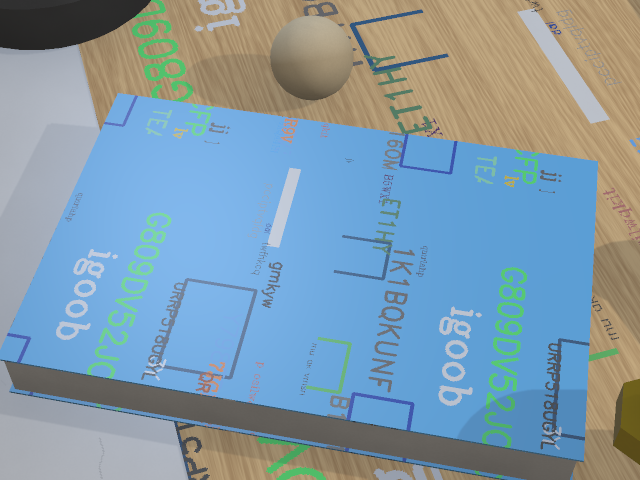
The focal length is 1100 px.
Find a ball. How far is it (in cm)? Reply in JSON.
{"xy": [311, 57], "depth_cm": 54.2}
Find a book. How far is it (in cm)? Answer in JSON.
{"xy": [321, 289], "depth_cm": 46.3}
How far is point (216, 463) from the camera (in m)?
0.44
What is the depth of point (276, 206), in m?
0.49
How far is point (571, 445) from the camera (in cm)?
41.7
